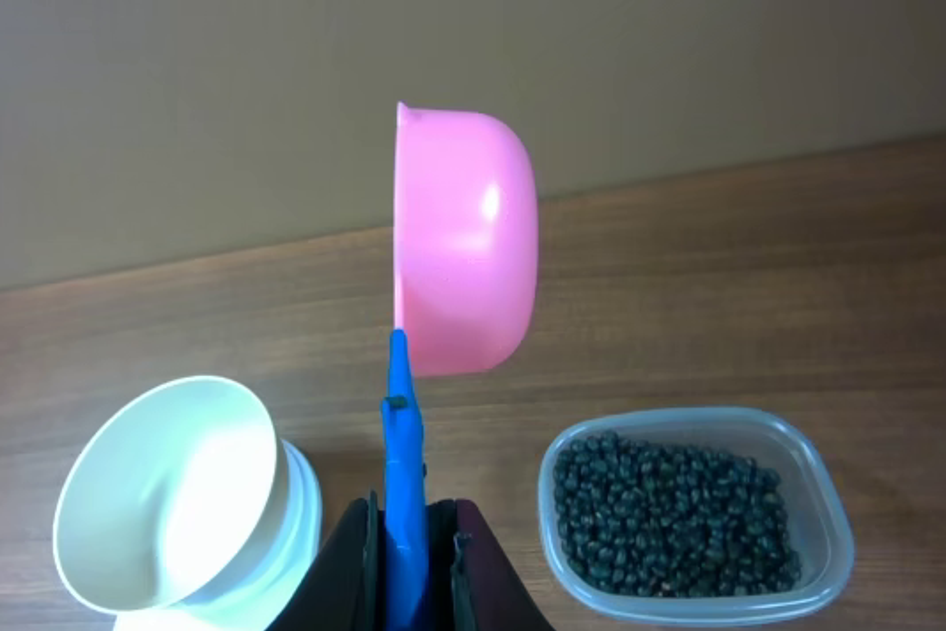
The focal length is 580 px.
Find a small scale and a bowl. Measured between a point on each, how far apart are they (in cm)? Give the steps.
Small scale: pixel (254, 608), depth: about 40.6 cm
Bowl: pixel (743, 431), depth: about 35.4 cm
Offset in the image plane: about 34.6 cm
Depth offset = 40.6 - 35.4 = 5.2 cm
Total distance = sqrt(offset in the image plane^2 + depth offset^2) = sqrt(34.6^2 + 5.2^2) = 35.0 cm
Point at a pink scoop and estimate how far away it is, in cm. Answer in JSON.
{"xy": [466, 231], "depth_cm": 13.2}
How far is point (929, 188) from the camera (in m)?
0.495
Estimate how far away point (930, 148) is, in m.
0.519
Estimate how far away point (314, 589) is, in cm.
6.4
